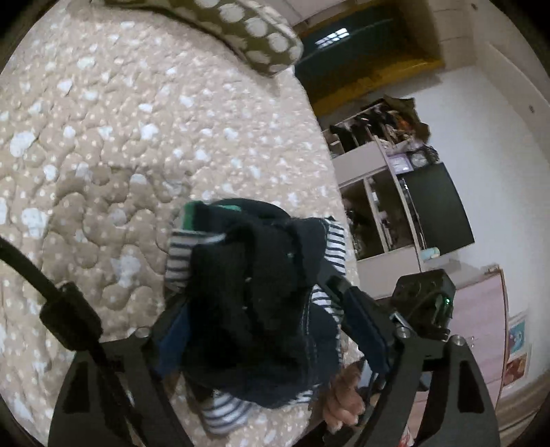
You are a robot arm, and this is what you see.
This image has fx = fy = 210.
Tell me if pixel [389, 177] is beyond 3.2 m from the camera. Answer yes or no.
No.
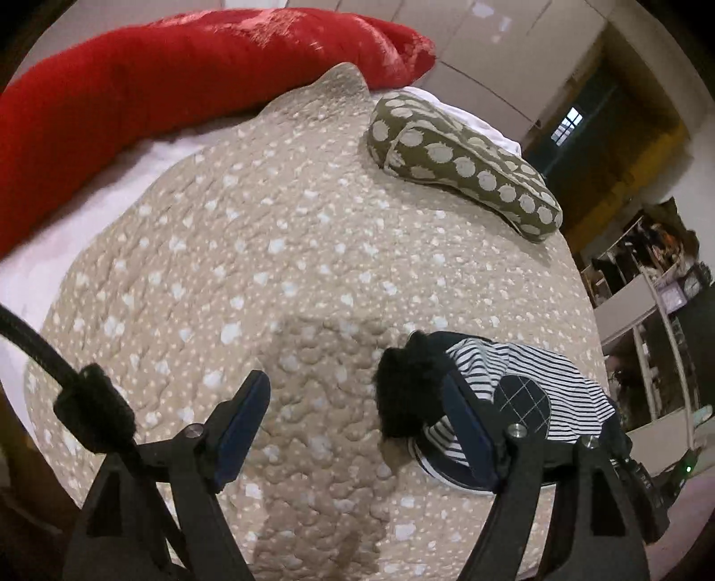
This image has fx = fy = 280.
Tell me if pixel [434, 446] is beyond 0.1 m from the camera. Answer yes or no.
Yes.
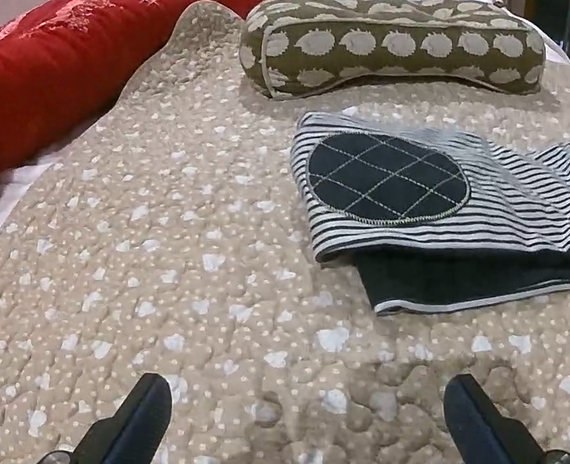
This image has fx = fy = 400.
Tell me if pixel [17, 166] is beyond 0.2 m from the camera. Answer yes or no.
Yes.
